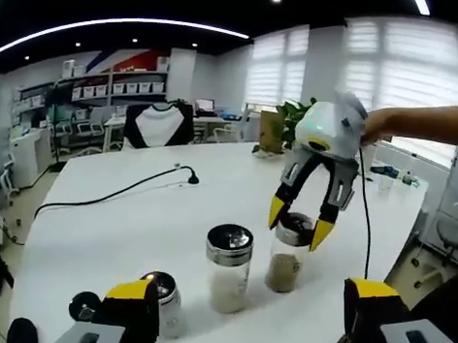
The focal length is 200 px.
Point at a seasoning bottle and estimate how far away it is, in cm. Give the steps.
Position in the image: (295, 228)
Opposite edges: (271, 248), (305, 257)
Size in pixels = √((305 - 271)² + (257 - 248)²) = 35 px
Actual size ≈ 5.0 cm
Distance from the camera = focal length · actual size / size in pixels = 200 · 5.0 / 35 = 28.6 cm
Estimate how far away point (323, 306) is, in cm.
26.9
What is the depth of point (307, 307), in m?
0.27
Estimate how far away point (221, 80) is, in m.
4.66
